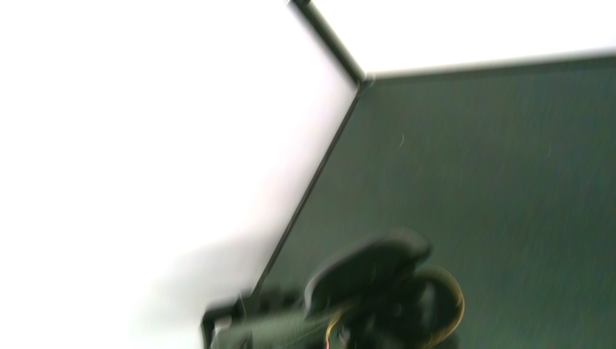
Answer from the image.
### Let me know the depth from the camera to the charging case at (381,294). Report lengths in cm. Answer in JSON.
{"value_cm": 11.8}

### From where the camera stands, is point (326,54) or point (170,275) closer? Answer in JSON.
{"value": "point (170,275)"}

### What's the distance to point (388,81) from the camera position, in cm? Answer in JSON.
{"value_cm": 83.8}

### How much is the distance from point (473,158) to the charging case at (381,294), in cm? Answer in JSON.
{"value_cm": 54.5}

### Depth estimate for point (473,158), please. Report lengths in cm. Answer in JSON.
{"value_cm": 57.8}

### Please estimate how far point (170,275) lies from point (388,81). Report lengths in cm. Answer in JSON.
{"value_cm": 71.2}

